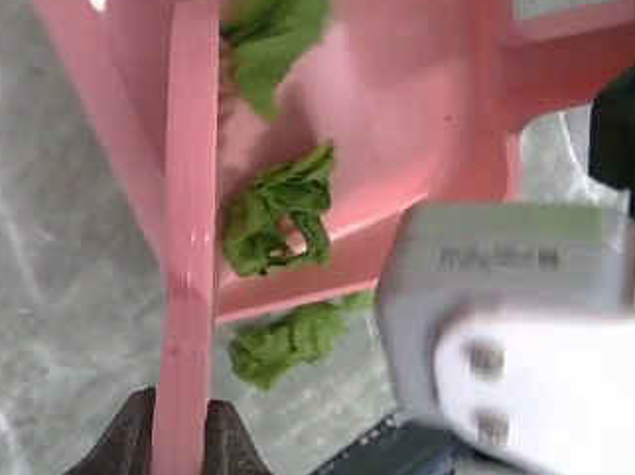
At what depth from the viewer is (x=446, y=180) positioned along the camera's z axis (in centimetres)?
28.4

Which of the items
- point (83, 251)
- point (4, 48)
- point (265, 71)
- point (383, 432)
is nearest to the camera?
point (4, 48)

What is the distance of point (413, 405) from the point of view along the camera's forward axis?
148 millimetres

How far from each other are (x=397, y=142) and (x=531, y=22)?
2.52 inches

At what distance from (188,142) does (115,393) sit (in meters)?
0.180

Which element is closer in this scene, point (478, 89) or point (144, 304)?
point (478, 89)

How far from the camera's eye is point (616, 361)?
0.122m

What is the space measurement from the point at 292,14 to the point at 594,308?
13.9cm

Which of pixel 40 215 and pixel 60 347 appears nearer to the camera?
pixel 40 215

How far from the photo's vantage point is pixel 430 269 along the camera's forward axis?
13.4 cm

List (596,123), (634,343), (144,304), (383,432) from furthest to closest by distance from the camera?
(383,432) > (144,304) > (596,123) > (634,343)

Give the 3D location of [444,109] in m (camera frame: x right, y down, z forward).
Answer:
(0.041, -0.042, 0.268)

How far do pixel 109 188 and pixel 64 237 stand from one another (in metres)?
0.023

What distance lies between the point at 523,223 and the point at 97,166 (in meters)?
0.157

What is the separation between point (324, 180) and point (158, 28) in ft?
0.240

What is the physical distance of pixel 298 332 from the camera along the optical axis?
1.044 ft

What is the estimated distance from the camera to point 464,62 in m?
0.251

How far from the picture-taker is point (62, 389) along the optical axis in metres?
0.283

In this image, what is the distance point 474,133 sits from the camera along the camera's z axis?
266 millimetres

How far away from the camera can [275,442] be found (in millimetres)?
364

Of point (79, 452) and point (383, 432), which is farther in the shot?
point (383, 432)

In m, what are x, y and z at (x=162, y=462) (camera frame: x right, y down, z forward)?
(-0.021, 0.030, 0.100)

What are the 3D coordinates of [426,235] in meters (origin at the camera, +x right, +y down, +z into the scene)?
(0.019, 0.000, 0.140)
